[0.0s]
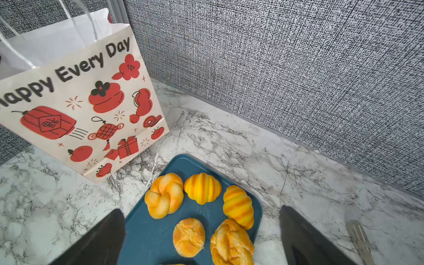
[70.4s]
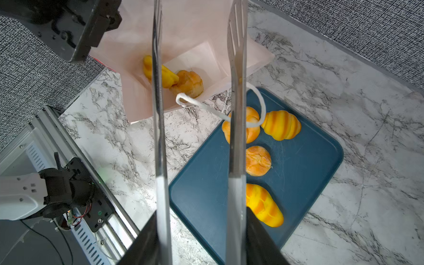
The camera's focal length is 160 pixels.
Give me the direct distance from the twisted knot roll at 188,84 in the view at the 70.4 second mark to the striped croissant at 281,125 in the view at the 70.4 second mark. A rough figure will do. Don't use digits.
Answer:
Two hundred thirty-one millimetres.
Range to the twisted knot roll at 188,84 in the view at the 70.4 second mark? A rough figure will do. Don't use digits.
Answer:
Three hundred forty-eight millimetres.
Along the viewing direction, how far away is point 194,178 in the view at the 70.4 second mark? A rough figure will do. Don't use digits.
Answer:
Four hundred sixteen millimetres.
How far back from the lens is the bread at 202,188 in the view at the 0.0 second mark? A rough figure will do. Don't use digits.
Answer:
Three hundred eighty-one millimetres.
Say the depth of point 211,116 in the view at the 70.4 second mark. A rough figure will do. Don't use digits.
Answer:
Four hundred fifty-seven millimetres.
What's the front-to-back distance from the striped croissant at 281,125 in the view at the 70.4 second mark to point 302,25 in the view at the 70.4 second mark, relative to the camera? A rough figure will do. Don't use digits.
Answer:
One hundred twenty-one millimetres.
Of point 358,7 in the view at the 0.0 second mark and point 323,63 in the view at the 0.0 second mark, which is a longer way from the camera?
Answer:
Point 323,63 in the view at the 0.0 second mark.
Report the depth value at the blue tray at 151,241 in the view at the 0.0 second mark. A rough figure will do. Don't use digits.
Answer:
Three hundred fifty-three millimetres.
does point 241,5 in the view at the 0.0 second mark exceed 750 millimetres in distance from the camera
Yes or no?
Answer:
No.
